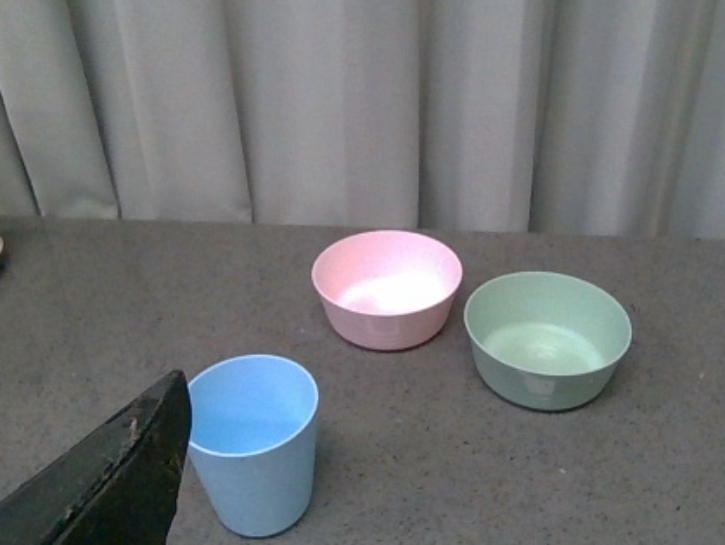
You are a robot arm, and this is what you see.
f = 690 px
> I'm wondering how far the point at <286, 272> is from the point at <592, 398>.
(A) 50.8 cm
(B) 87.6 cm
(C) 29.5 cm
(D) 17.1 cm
C
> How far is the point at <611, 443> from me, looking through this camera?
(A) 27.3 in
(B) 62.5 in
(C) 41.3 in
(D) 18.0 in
D
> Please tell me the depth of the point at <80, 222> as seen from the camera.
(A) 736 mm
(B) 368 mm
A
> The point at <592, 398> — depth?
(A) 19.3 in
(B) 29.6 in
A
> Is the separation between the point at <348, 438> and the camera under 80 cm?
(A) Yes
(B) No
A
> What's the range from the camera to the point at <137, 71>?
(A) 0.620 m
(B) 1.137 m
A
